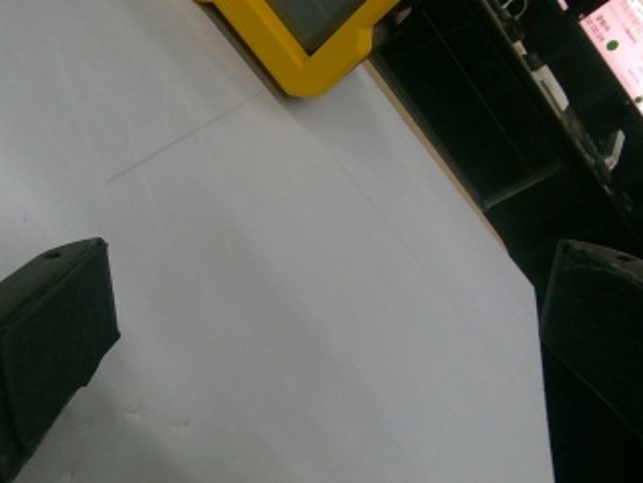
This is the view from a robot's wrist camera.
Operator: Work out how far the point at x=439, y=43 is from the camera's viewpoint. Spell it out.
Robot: one hundred forty centimetres
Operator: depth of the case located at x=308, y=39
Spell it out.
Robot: twenty-two centimetres
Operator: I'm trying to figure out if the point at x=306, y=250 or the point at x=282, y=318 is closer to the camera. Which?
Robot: the point at x=282, y=318
